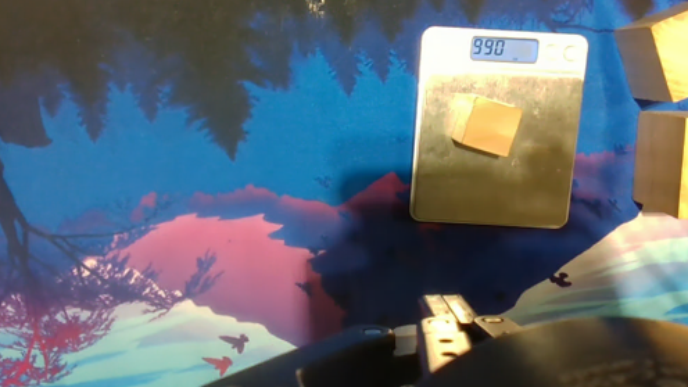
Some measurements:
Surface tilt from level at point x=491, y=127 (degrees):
2
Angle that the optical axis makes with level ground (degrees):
79
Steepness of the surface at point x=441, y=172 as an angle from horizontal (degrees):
2
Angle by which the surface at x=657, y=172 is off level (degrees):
90
